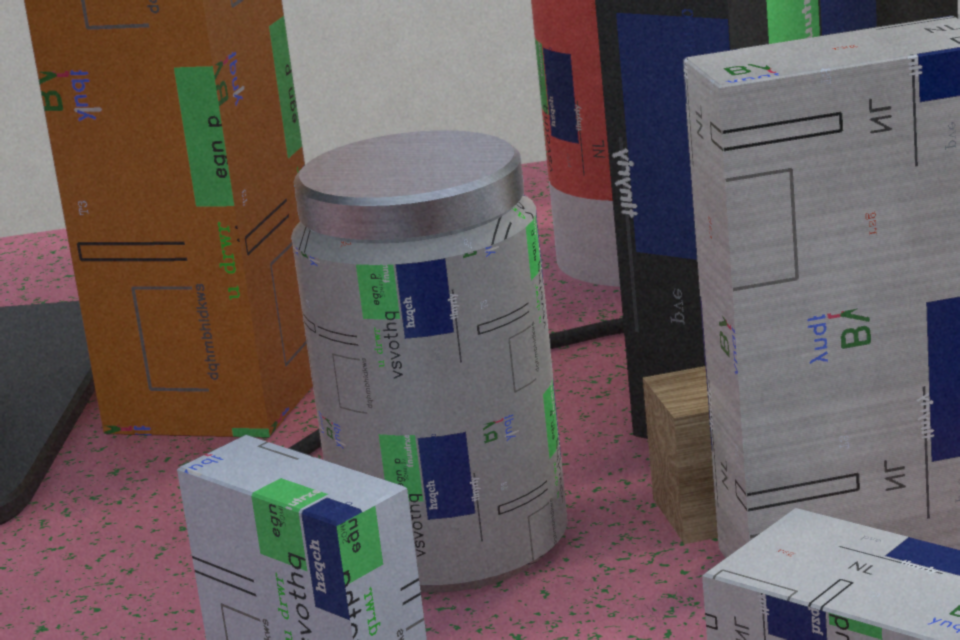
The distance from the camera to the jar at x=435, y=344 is 67 cm.
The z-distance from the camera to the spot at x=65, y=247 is 109 cm.
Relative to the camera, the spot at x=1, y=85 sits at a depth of 329 cm.
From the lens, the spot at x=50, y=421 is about 86 cm away.
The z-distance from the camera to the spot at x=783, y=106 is 63 cm.
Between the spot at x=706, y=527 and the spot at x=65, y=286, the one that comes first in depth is the spot at x=706, y=527.
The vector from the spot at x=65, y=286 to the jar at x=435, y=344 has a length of 41 cm.
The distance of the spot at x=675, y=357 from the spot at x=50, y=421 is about 25 cm.
